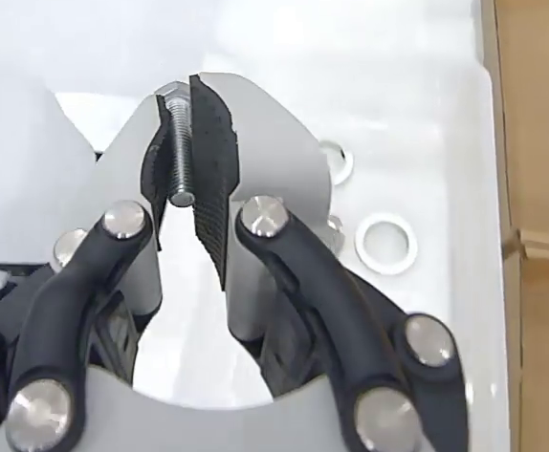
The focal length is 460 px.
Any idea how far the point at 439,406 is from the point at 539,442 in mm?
~359 mm
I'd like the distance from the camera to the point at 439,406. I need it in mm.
~75 mm
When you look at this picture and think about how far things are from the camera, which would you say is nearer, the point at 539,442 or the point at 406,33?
the point at 539,442
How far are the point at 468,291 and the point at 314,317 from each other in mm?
~351 mm
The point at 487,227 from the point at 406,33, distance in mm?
~209 mm
